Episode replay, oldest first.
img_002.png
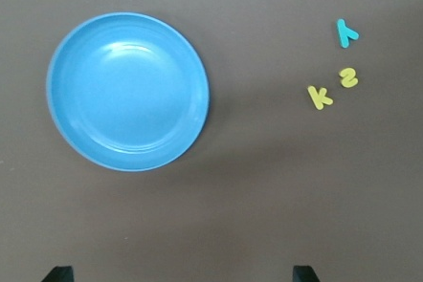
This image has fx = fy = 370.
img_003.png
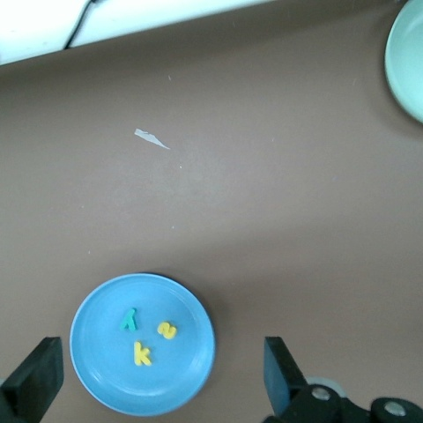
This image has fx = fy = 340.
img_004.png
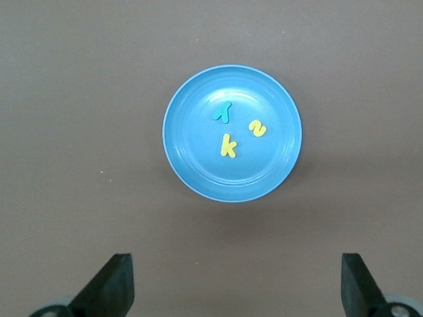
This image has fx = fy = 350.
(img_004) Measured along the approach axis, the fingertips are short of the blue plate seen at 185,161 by 35.2 centimeters.
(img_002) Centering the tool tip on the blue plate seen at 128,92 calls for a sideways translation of 9.1 centimeters to the left.
